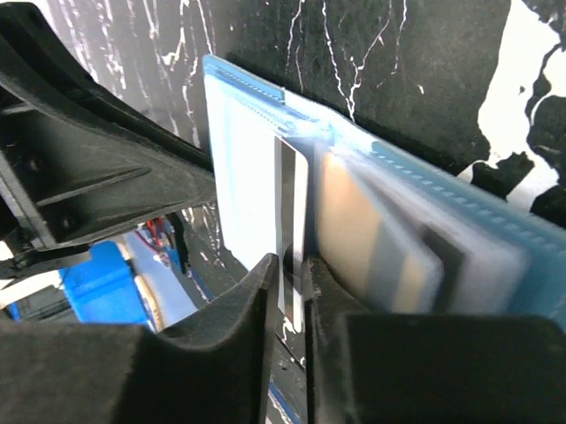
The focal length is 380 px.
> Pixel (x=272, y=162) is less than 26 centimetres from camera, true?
yes
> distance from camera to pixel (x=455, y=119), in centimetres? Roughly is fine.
8 centimetres
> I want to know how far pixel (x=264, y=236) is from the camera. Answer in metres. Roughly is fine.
0.16 metres
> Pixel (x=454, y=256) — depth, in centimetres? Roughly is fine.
8 centimetres
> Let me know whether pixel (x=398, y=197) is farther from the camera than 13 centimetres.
no
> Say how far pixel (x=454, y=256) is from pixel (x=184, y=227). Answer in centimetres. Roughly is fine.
29 centimetres
